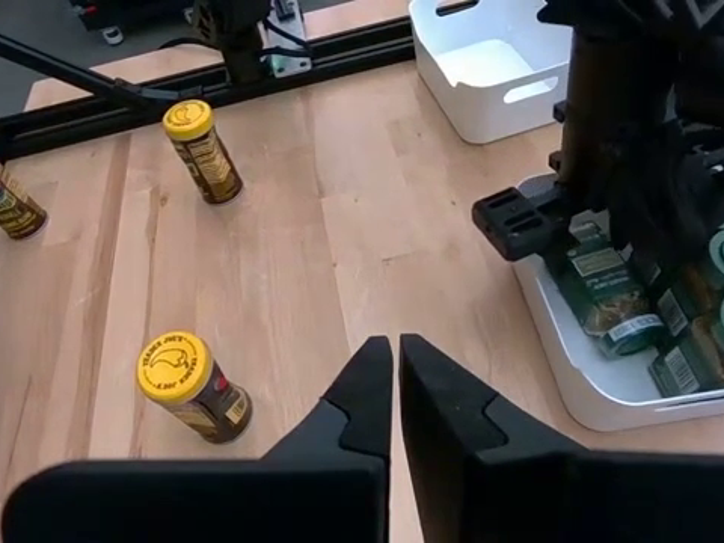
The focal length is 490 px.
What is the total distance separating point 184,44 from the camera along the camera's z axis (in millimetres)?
753

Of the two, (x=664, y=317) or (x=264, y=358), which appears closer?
(x=664, y=317)

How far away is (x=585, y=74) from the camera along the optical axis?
282 millimetres

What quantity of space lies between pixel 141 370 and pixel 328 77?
47.6 centimetres

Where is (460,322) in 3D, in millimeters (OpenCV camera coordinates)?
(85, 44, 427)

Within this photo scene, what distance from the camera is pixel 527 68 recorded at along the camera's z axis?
60.2 centimetres

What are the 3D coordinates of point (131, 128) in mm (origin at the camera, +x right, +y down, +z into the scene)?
(-314, -195, 650)

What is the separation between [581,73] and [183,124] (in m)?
0.350

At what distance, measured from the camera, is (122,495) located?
0.114 ft

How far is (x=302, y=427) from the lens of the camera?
6.6 centimetres

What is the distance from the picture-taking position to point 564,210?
343mm

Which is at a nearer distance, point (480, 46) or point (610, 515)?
point (610, 515)

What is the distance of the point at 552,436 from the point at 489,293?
0.384 m

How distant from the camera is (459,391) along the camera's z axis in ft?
0.256

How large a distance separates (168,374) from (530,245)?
25.5 cm

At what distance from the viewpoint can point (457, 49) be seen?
637 millimetres

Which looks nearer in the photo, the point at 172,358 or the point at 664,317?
the point at 172,358

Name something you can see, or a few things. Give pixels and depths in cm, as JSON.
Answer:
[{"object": "white tray", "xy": [611, 377], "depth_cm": 38.2}]
